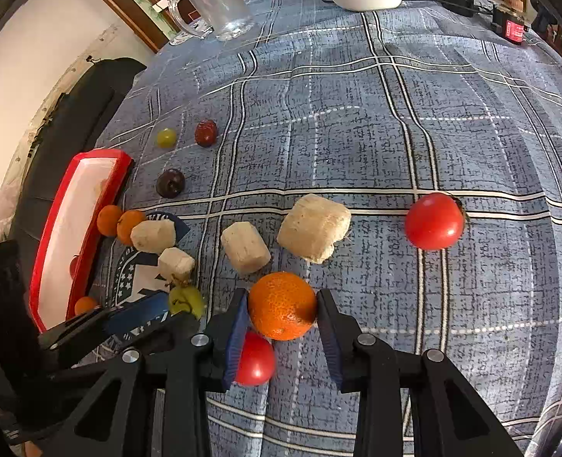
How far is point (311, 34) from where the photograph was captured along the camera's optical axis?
205 mm

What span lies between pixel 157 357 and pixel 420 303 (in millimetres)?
132

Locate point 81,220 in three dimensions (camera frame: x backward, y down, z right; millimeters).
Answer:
(-265, -15, -301)

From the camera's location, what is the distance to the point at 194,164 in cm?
21.0

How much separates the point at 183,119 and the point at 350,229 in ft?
0.756

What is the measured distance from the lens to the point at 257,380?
112 mm

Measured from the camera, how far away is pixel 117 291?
0.197 metres

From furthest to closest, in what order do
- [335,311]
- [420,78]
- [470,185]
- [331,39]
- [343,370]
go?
1. [331,39]
2. [420,78]
3. [470,185]
4. [335,311]
5. [343,370]

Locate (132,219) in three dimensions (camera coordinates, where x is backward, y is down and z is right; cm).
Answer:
(-18.8, -0.9, -13.6)

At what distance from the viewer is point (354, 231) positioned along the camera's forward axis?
0.142 m

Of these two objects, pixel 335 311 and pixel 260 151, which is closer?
pixel 335 311

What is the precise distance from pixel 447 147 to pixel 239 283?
0.579ft

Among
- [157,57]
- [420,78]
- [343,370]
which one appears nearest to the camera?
[343,370]

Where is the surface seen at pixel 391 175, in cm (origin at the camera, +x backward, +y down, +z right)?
(-14.3, -3.5, 7.4)

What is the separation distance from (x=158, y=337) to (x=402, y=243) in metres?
0.153

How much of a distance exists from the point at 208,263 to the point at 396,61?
254 mm

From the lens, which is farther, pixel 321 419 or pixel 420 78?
pixel 420 78

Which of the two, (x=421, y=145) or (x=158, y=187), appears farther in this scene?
(x=158, y=187)

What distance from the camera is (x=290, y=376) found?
0.123m

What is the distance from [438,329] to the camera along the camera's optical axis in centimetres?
10.3

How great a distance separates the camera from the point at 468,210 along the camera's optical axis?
0.116 meters

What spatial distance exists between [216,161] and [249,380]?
17.5 cm

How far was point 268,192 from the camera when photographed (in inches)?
6.74
